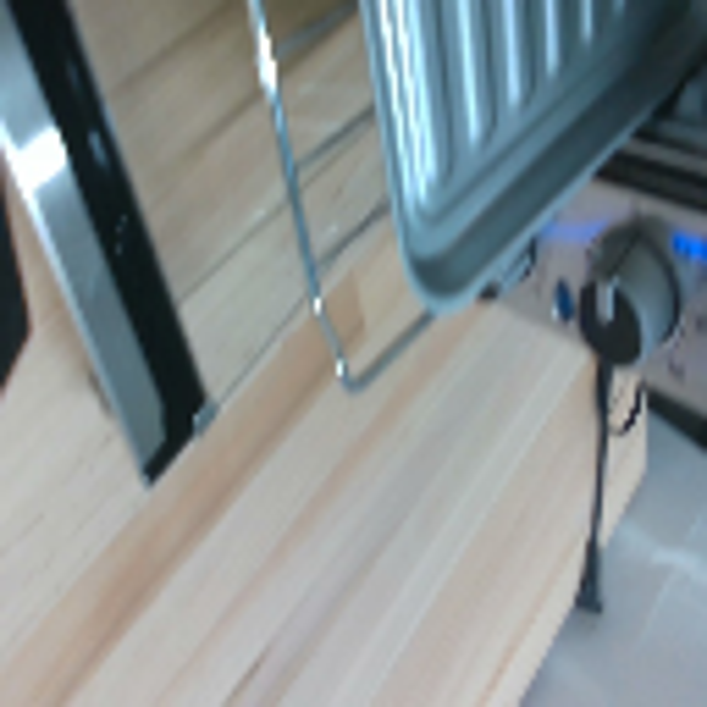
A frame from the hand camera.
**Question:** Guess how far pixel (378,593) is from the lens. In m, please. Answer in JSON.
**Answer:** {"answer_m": 0.419}

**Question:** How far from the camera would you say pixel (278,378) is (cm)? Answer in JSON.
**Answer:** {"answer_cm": 32.0}

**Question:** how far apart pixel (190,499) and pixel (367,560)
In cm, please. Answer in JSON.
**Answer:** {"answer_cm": 13.7}

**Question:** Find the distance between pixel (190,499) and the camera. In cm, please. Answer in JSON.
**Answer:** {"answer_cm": 30.1}

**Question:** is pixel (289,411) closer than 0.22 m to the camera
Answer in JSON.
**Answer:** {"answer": false}

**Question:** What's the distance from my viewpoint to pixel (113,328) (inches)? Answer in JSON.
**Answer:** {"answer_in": 8.4}

